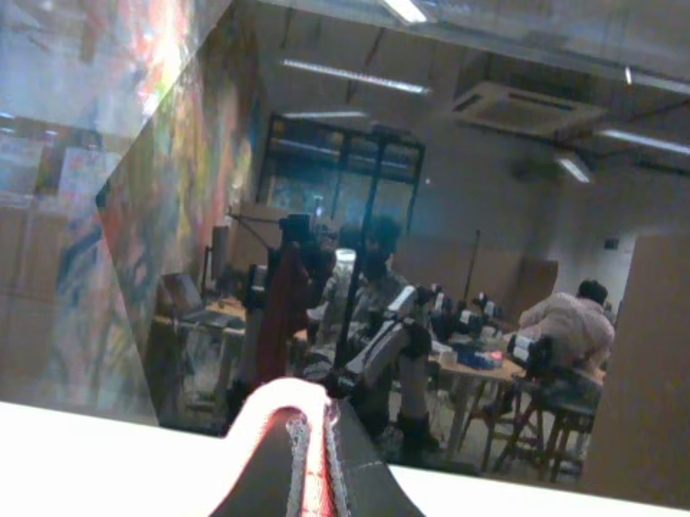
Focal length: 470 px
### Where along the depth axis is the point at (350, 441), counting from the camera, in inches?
2.9 in.

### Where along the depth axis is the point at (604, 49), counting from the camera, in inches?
66.1 in.

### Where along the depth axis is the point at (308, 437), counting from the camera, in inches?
3.1 in.

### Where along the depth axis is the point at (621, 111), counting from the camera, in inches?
58.4 in.

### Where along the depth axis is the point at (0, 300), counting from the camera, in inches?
16.6 in.

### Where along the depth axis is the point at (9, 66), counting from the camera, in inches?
16.3 in.

